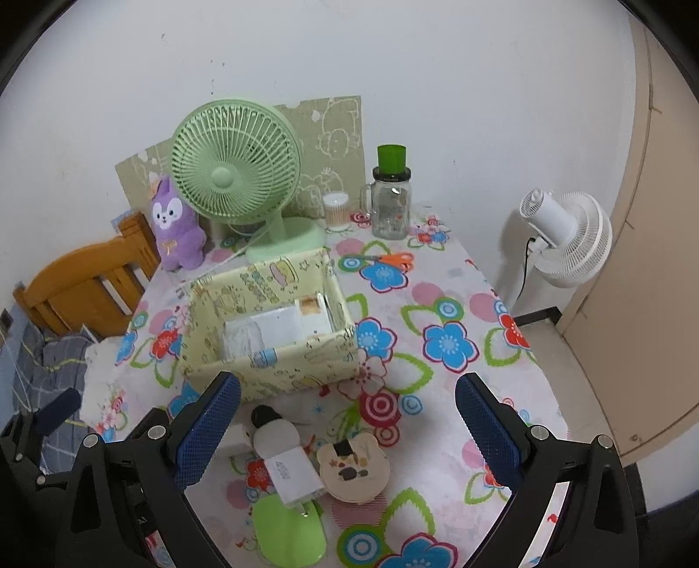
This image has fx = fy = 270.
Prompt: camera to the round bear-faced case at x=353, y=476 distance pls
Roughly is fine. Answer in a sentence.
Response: The range from the camera to the round bear-faced case at x=353, y=476 is 24cm.

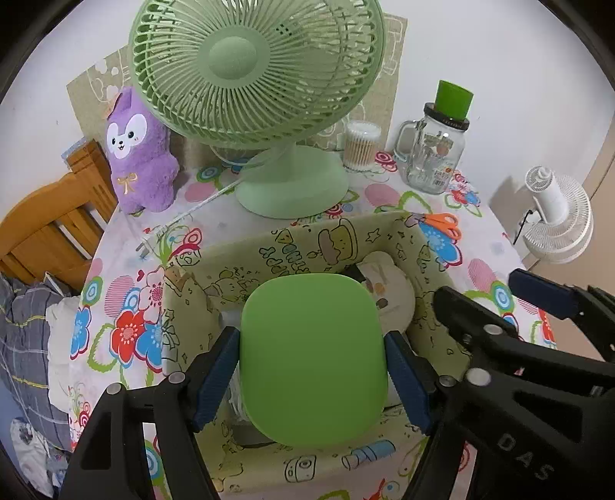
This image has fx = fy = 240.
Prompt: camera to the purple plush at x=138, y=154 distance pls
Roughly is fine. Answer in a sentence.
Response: The range from the camera to the purple plush at x=138, y=154 is 24cm.

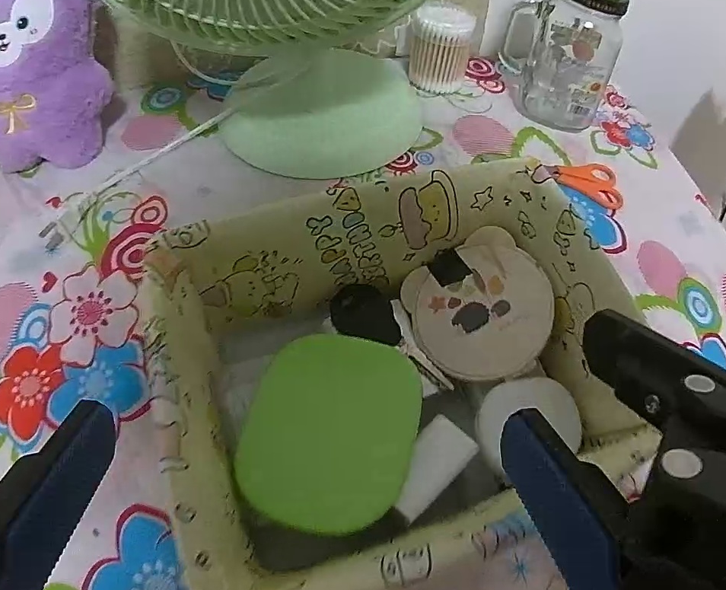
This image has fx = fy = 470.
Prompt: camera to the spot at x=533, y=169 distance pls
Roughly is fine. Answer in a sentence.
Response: The range from the camera to the spot at x=533, y=169 is 22cm.

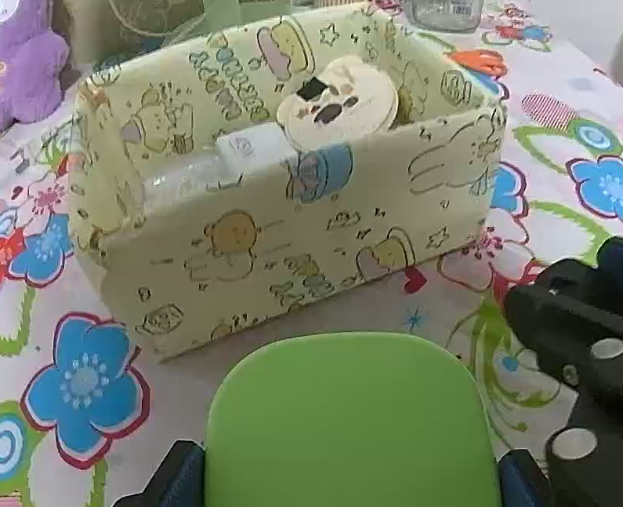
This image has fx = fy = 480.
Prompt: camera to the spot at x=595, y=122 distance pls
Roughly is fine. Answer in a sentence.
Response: The range from the camera to the spot at x=595, y=122 is 35cm.

